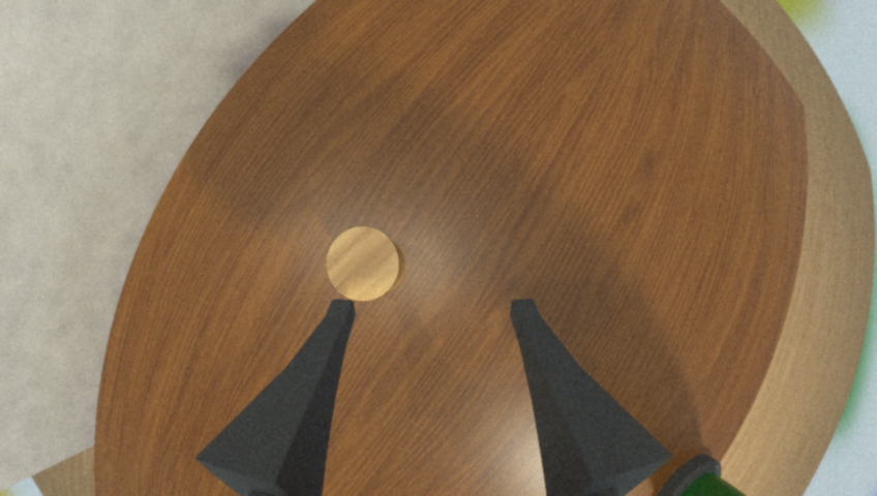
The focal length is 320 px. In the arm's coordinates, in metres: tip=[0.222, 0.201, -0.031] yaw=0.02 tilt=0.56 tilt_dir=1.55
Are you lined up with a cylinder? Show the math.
Cylinder: at (365, 264)
Where the gripper would land: (430, 295)
Offset right in the picture: about -0.030 m
Offset up in the picture: about 0.019 m
Picture right, in the arm's axes = (cos(yaw), sin(yaw)) = (cos(0.02), sin(0.02)) = (1.000, 0.020)
Picture up, in the arm's axes = (-sin(yaw), cos(yaw)) = (-0.020, 1.000)
Move = offset right * picture right + offset up * picture up = -0.030 * (1.000, 0.020) + 0.019 * (-0.020, 1.000) = (-0.030, 0.018) m
New position = tip + move = (0.222, 0.201) + (-0.030, 0.018) = (0.192, 0.219) m
Length of the move = sqrt((-0.030)^2 + 0.018^2) = 0.035 m
Lined up (within 0.02 m)? 0.035 >= 0.02, so no
